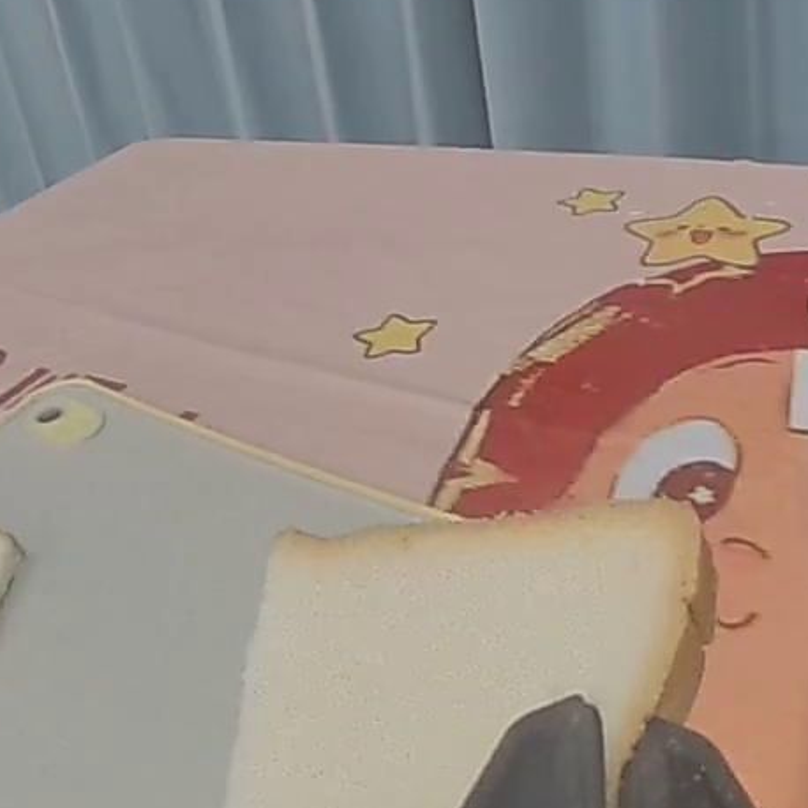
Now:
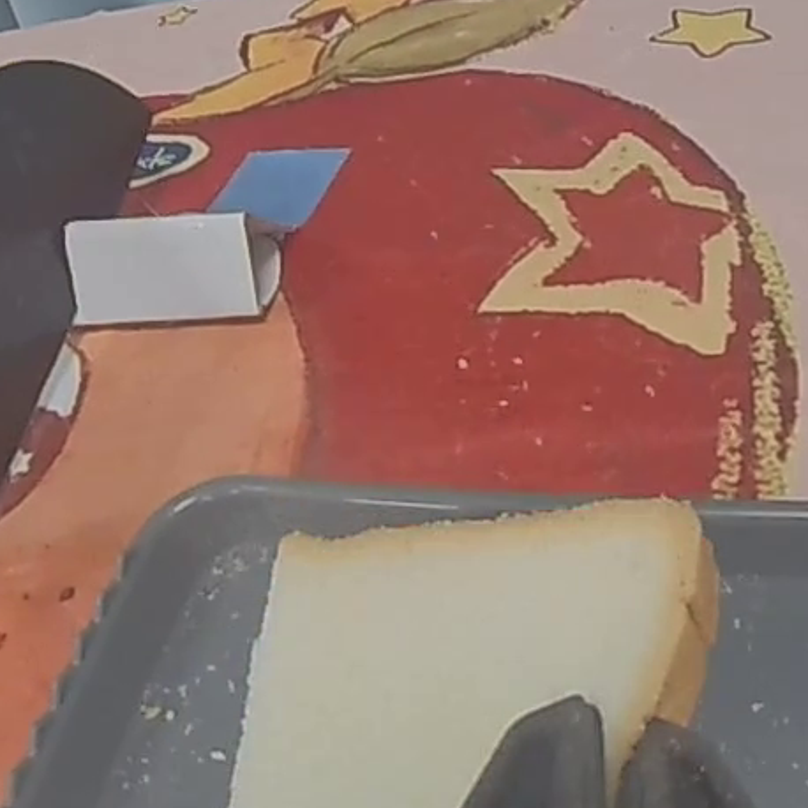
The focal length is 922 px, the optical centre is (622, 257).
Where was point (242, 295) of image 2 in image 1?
out of view
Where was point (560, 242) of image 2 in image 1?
out of view
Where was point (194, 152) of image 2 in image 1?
out of view
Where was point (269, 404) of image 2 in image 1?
out of view
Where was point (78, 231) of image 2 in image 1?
out of view
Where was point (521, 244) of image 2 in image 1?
out of view
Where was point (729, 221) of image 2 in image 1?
out of view
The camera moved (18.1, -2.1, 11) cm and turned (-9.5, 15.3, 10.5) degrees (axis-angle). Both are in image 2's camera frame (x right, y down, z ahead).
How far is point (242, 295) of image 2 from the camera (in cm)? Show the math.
In image 1: out of view, so can't triangulate
Depth ≈ 22.0 cm
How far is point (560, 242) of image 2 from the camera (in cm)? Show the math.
In image 1: out of view, so can't triangulate
Depth ≈ 23.9 cm
